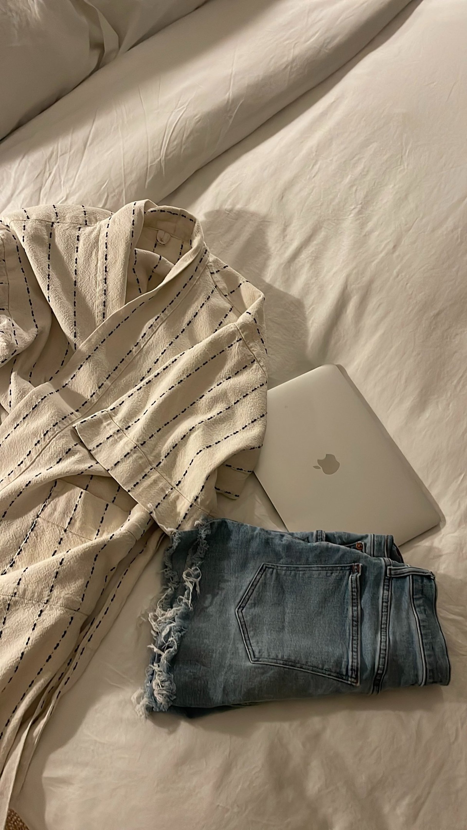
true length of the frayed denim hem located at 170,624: 28.3 cm
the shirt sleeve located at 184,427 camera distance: 109.1 cm
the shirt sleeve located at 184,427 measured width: 22.8 cm
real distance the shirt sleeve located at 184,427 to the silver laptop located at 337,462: 25.7 cm
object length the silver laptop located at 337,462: 33.3 cm
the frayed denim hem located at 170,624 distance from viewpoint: 94.7 cm
